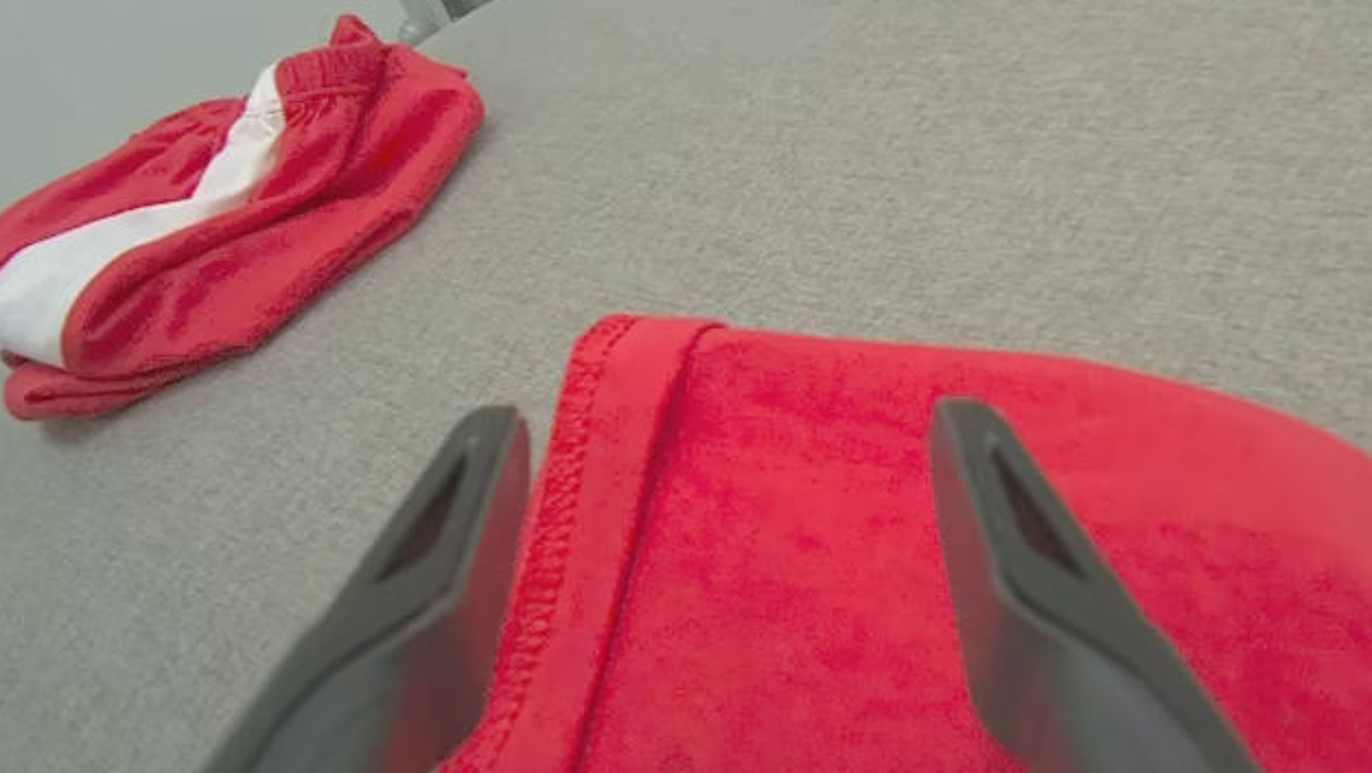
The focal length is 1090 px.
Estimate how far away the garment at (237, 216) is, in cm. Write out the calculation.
True size ~ 17.8 cm
Opposite edges: (3, 350), (467, 85)
Size in the image = sqrt((467 - 3)**2 + (350 - 85)**2) = 534 px
Depth = focal length * true size / size in the image = 1090 * 17.8 / 534 = 36.3 cm
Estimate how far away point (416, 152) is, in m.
0.401
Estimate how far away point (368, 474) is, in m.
0.278
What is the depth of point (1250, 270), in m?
0.217
